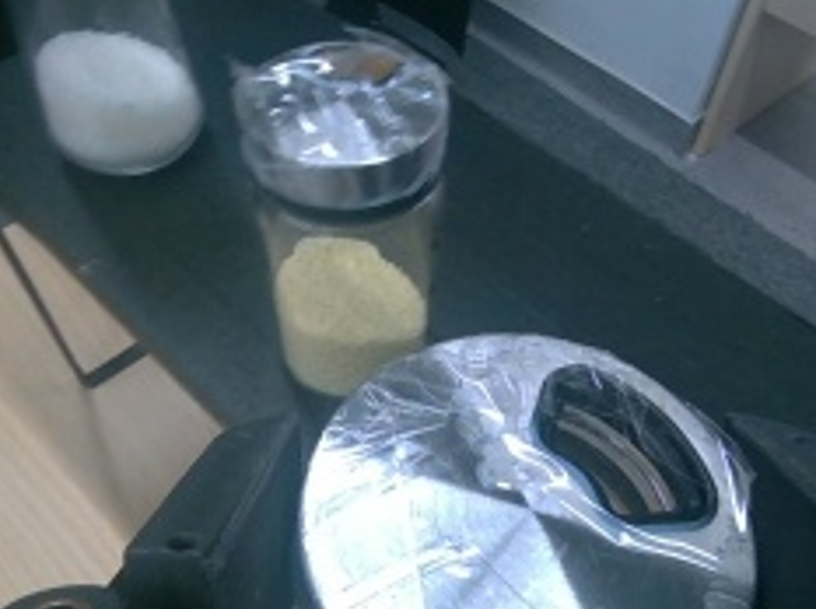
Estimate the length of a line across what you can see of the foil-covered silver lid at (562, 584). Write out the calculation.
True span ≈ 5.2 cm
Opposite edges: (299, 584), (754, 584)
Span in pixels = 754 - 299 = 455 px
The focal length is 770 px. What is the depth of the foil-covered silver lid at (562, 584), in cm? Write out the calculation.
Distance from the camera = focal length · true span / span in pixels = 770 · 5.2 / 455 = 8.8 cm
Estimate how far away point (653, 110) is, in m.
1.881
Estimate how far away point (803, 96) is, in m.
2.079
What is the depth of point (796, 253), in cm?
175.9
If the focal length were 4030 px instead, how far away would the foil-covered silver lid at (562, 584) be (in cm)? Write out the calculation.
Distance from the camera = focal length · true span / span in pixels = 4030 · 5.2 / 455 = 46.1 cm
